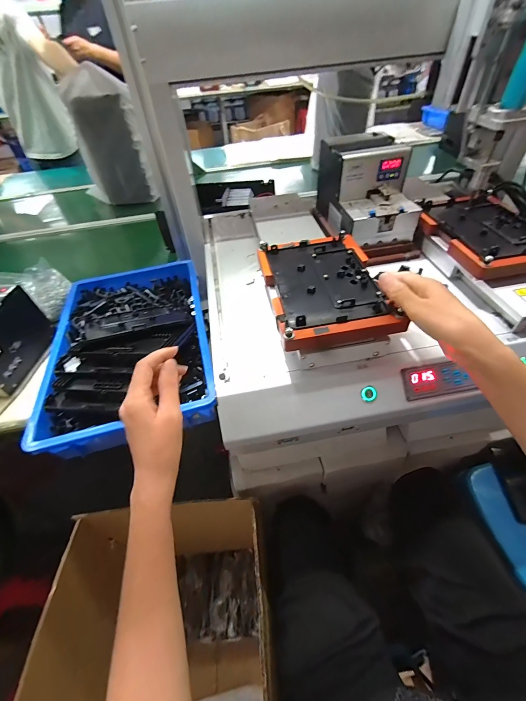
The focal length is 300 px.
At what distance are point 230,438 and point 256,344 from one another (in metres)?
0.141

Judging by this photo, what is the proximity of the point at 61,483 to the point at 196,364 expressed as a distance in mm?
694

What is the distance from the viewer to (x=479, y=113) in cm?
43.9

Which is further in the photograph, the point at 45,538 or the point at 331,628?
the point at 45,538

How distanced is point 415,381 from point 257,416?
0.697 ft

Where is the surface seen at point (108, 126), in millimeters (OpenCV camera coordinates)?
(-538, -780, 1041)

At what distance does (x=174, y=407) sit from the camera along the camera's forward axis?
0.321 m

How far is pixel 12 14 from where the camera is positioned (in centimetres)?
111.9

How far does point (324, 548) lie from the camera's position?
0.546 metres

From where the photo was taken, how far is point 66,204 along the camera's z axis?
1706 millimetres

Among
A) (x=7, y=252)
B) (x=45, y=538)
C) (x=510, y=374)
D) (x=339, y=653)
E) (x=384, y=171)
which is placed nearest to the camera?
(x=510, y=374)

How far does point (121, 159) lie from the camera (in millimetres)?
1108

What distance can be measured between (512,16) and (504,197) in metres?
0.343

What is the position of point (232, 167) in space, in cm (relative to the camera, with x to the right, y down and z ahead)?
(-14.3, -85.3, 139.1)

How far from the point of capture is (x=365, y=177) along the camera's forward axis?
0.524m

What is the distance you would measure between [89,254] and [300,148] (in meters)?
1.296

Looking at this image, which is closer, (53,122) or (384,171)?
(384,171)

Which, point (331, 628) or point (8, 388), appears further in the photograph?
point (8, 388)

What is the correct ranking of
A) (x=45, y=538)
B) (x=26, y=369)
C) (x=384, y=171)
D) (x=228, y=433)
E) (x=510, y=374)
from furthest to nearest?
(x=45, y=538) > (x=26, y=369) > (x=384, y=171) > (x=228, y=433) > (x=510, y=374)

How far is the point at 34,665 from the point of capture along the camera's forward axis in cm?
44.7

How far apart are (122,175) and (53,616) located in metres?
1.302

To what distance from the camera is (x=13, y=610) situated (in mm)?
756

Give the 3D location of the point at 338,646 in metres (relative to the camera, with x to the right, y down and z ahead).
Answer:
(0.112, 0.444, 0.447)
